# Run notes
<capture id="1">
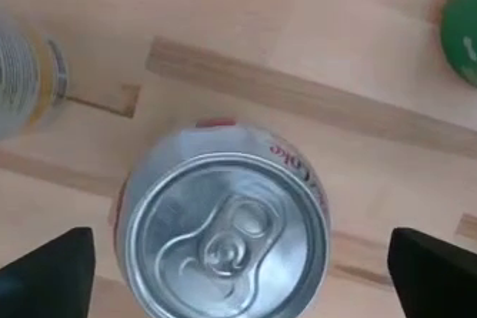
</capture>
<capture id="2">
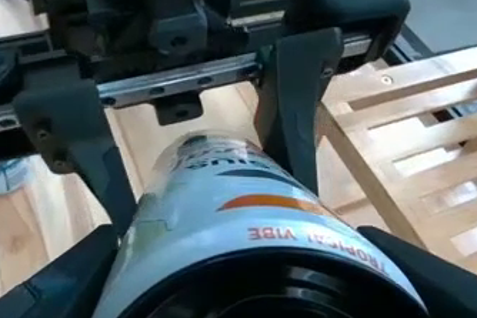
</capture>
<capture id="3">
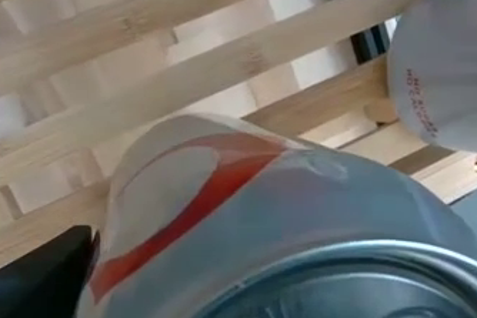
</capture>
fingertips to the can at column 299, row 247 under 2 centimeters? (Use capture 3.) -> no
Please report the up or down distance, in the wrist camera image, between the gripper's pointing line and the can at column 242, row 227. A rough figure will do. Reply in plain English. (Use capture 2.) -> In the gripper's frame, the can at column 242, row 227's up/down displacement from the approach line is 2 centimeters up.
